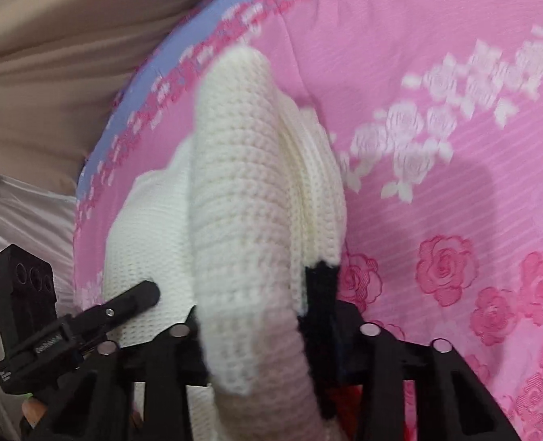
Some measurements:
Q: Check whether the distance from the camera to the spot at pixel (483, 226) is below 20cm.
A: Yes.
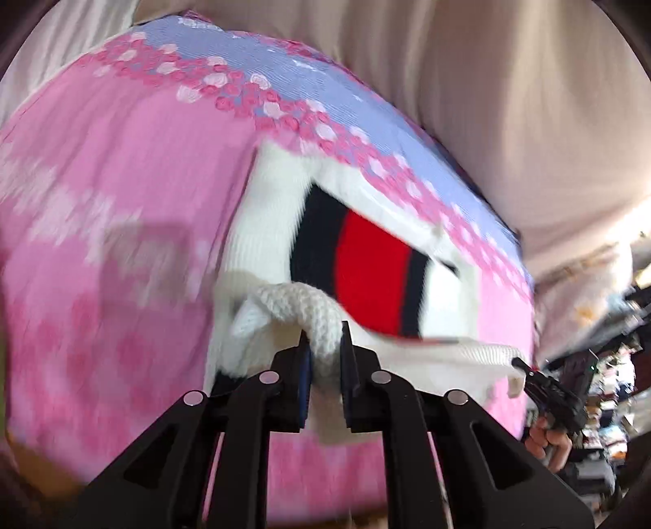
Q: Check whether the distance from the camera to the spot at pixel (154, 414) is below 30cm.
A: Yes.
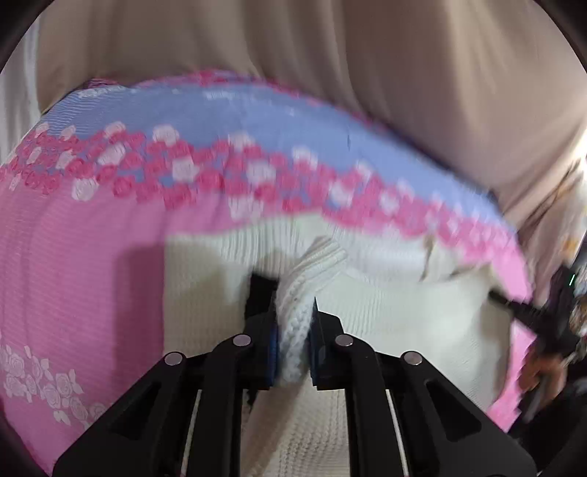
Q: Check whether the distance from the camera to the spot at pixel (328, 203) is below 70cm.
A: Yes.
